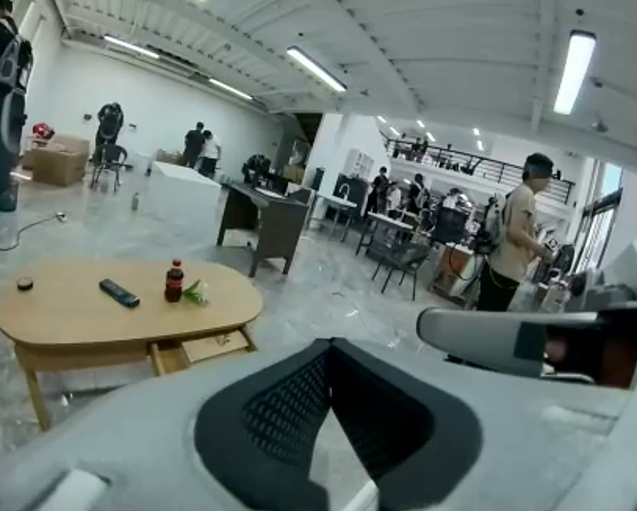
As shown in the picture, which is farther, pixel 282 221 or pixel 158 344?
pixel 282 221

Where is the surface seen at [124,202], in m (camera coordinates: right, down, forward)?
(-2.776, -0.669, 2.820)

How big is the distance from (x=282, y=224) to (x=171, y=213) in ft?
5.636

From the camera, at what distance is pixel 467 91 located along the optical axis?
7.954 feet

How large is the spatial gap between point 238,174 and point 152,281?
507.0 centimetres

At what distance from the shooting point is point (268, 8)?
1.948 m

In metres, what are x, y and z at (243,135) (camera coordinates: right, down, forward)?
(-1.857, -2.854, 5.166)

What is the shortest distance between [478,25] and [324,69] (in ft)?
7.003

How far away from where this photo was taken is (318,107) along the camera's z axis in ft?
15.723

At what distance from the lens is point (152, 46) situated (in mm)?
3224

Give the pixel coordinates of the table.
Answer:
(86,308)

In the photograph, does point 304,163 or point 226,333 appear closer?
point 226,333

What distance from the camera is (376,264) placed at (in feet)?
12.939

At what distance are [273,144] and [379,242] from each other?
11.455ft

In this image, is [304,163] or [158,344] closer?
[158,344]

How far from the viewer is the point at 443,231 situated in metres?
3.448

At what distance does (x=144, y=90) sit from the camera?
387.1cm

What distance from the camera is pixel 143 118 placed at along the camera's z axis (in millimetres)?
4192
